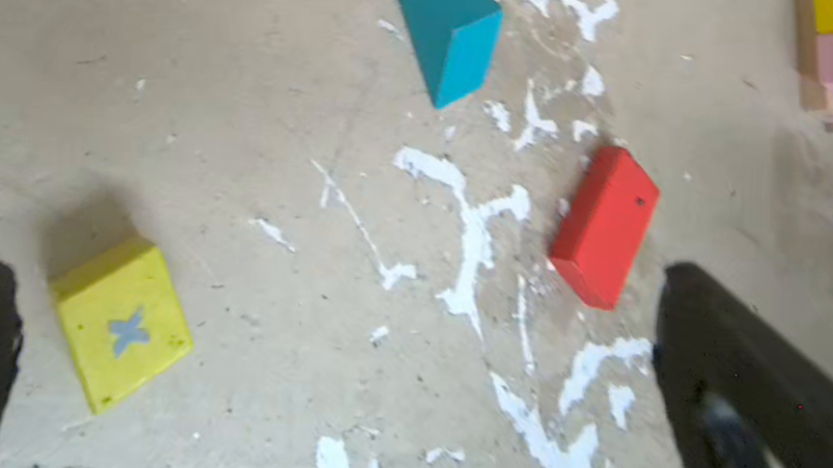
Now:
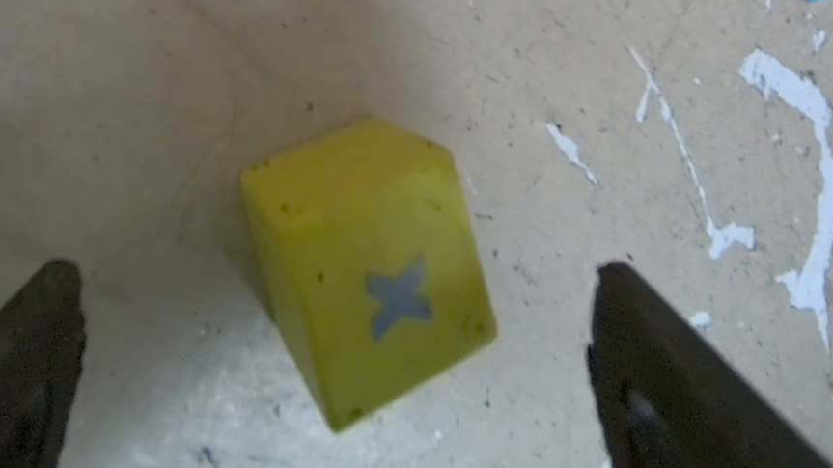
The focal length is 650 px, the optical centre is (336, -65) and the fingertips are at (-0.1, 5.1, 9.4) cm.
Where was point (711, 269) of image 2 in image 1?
[386, 297]
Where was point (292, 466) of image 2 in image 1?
out of view
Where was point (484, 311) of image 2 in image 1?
[184, 332]
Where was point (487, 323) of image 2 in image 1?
[187, 339]
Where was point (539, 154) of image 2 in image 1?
[253, 240]
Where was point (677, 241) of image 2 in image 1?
[358, 282]
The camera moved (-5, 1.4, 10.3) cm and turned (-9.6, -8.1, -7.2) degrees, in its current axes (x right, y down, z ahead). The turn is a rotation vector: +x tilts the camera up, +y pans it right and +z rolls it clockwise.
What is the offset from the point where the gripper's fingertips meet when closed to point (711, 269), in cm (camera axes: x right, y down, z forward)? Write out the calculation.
Same point in image 1: (386, 297)
Lens distortion: small
With the camera's turn undone = (386, 297) rotated by (9.6, 8.1, 7.2) degrees = (436, 178)
Parallax in x = 436 - 711 = -275 px
Pixels from centre = 436 - 336 = 100 px
Depth = (focal length · move right - pixels from centre · move ahead) / parallax = (650 · (-5) - 100 · 10.3) / (-275) = (-3250 - 1030) / (-275) = -4280 / (-275) = 15.6 cm
Right of the camera ≈ 9.0 cm
Down from the camera ≈ 7.5 cm
From the fingertips = (right, down, depth) - fingertips = (9.0, 7.5, 15.6) - (-0.1, 5.1, 9.4) = (9.1, 2.4, 6.2) cm
If I closed now, would that point be between the fingertips? no
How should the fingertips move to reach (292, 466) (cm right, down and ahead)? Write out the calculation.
Same point in image 1: out of view, so can't triangulate
Depth ≈ 11.8 cm
Right of the camera ≈ -0.8 cm
Down from the camera ≈ 9.0 cm
From the fingertips = (right, down, depth) - fingertips = (-0.8, 9.0, 11.8) - (-0.1, 5.1, 9.4) = (-0.7, 3.9, 2.4) cm
If I closed now, would that point be between the fingertips? no
